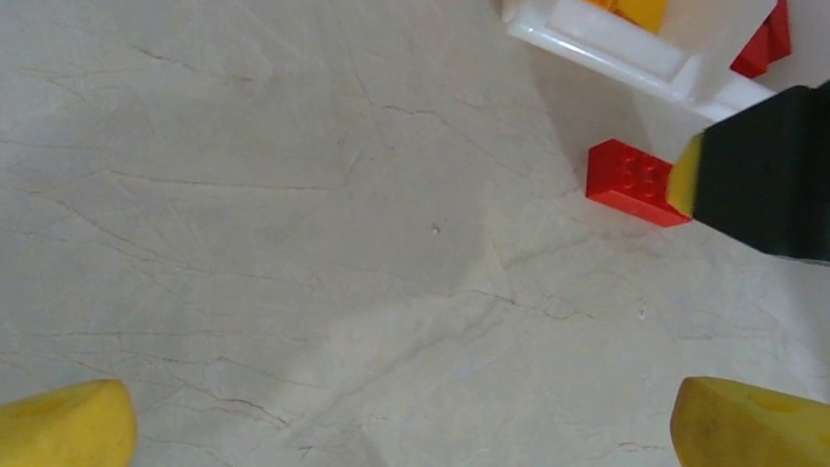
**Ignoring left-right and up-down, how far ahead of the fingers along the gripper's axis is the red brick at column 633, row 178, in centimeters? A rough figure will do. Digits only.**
20

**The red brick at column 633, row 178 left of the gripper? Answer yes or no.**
no

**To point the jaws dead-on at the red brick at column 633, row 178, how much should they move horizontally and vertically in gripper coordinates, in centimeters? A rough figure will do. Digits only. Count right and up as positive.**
[13, -4]

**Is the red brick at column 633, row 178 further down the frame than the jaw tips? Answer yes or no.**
no

